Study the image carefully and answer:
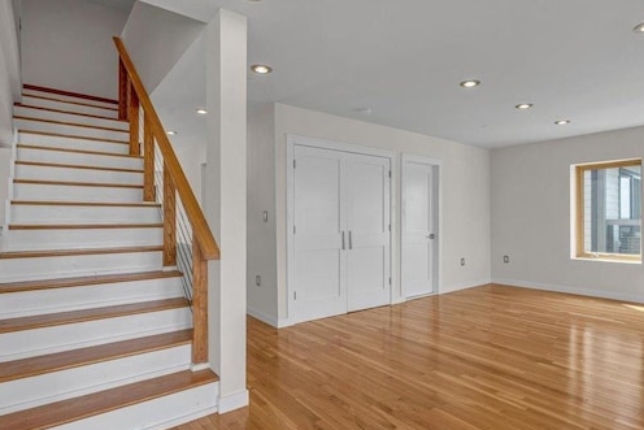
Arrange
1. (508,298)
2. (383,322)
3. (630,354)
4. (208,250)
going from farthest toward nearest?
(508,298) > (383,322) > (630,354) > (208,250)

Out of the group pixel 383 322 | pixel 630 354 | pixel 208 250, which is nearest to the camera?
pixel 208 250

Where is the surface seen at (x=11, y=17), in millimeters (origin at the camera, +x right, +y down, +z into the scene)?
(-2577, -1648, 3318)

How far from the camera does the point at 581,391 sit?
247 centimetres

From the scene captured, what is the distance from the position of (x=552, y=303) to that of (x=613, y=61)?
11.2ft

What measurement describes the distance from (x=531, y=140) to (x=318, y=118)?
12.6 feet

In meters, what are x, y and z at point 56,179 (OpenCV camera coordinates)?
(-2.46, -0.33, 3.68)

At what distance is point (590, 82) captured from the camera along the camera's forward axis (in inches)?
133

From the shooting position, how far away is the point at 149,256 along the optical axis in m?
3.17

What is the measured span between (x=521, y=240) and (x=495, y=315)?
2.38 m

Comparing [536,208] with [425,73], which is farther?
[536,208]

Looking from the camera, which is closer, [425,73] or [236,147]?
[236,147]

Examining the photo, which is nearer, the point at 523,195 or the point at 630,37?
the point at 630,37

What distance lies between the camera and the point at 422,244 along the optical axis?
18.9 ft

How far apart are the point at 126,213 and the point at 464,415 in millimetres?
3187

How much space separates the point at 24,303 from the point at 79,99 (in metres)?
4.01

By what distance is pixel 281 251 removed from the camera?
4.26 m

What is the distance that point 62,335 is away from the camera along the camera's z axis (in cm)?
241

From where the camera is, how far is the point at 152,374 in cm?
243

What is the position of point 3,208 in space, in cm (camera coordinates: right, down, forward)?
(-250, -5, 315)

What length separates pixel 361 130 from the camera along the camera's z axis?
496 cm

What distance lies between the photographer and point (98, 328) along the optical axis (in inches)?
98.8

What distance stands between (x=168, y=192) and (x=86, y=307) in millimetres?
1018
